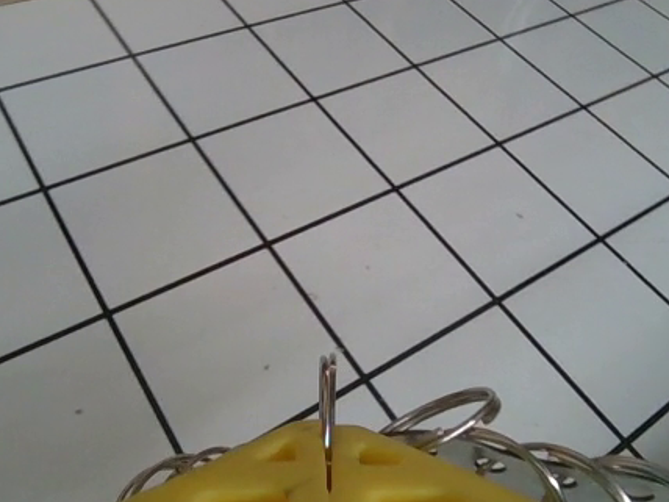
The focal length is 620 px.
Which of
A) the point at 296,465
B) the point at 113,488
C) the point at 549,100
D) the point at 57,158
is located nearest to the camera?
the point at 296,465

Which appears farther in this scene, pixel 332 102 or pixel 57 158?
pixel 332 102

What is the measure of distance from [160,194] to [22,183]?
0.273 ft

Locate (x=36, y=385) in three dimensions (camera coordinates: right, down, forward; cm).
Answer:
(-14.6, 6.6, 29.9)

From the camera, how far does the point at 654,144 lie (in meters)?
0.489

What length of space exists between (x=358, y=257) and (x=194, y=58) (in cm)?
21.3

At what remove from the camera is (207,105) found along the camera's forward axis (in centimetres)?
43.6

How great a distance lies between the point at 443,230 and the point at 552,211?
0.085m

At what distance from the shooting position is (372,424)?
1.034 feet

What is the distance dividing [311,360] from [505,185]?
0.197 m

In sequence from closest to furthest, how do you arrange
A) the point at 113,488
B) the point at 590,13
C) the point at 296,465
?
1. the point at 296,465
2. the point at 113,488
3. the point at 590,13

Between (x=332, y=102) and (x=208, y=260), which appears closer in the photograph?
(x=208, y=260)

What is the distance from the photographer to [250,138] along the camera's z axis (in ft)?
1.390

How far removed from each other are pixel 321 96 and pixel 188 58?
106 mm

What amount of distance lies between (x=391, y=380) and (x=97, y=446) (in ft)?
0.490

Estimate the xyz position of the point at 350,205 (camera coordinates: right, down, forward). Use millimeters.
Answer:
(10, -30, 401)

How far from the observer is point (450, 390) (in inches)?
13.13

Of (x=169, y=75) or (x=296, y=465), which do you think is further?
(x=169, y=75)

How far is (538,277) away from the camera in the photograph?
0.389m

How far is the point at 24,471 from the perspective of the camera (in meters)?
0.275

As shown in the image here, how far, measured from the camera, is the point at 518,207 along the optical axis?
424 millimetres

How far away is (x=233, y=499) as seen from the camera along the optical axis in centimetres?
7.3

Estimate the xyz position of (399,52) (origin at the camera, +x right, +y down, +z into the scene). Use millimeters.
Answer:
(54, -166, 513)
